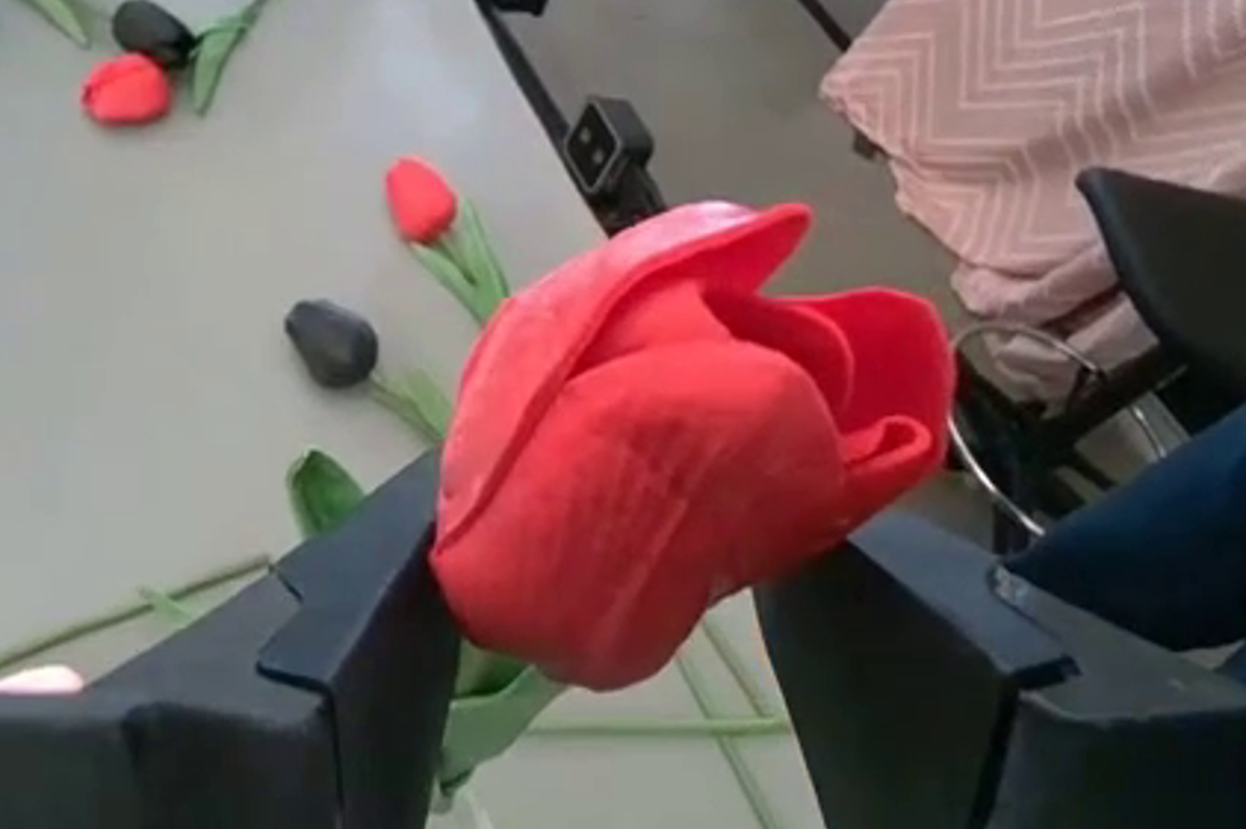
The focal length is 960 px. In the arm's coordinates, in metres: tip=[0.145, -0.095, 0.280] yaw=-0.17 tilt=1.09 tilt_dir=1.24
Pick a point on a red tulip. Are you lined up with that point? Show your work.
Red tulip: pixel (698, 423)
Spot straight below the gripper: (613, 509)
Offset right in the picture ≈ -0.005 m, ignoring height (the point only appears right of the landing spot because of the viewpoint)
Offset up in the picture ≈ -0.012 m, ignoring height (the point only appears above the landing spot because of the viewpoint)
Picture right, in the arm's axes = (cos(yaw), sin(yaw)) = (cos(-0.17), sin(-0.17)) = (0.986, -0.169)
Picture up, in the arm's axes = (-sin(yaw), cos(yaw)) = (0.169, 0.986)
Move = offset right × picture right + offset up × picture up = -0.005 × (0.986, -0.169) + (-0.012) × (0.169, 0.986) = (-0.007, -0.011) m
Goal = tip + move = (0.145, -0.095) + (-0.007, -0.011) = (0.138, -0.106) m
Distance to move = √((-0.007)² + (-0.011)²) = 0.013 m
Lined up (within 0.02 m)? 0.013 < 0.02, so yes
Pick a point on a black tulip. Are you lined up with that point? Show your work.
Black tulip: pixel (335, 343)
Spot straight below the gripper: (613, 509)
Offset right in the picture ≈ -0.025 m
Offset up in the picture ≈ 0.223 m
Picture right, in the arm's axes = (cos(yaw), sin(yaw)) = (cos(-0.17), sin(-0.17)) = (0.986, -0.169)
Picture up, in the arm's axes = (-sin(yaw), cos(yaw)) = (0.169, 0.986)
Move = offset right × picture right + offset up × picture up = -0.025 × (0.986, -0.169) + 0.223 × (0.169, 0.986) = (0.013, 0.224) m
Goal = tip + move = (0.145, -0.095) + (0.013, 0.224) = (0.158, 0.129) m
Distance to move = √(0.013² + 0.224²) = 0.224 m
Lined up (within 0.02 m)? 0.224 ≥ 0.02, so no
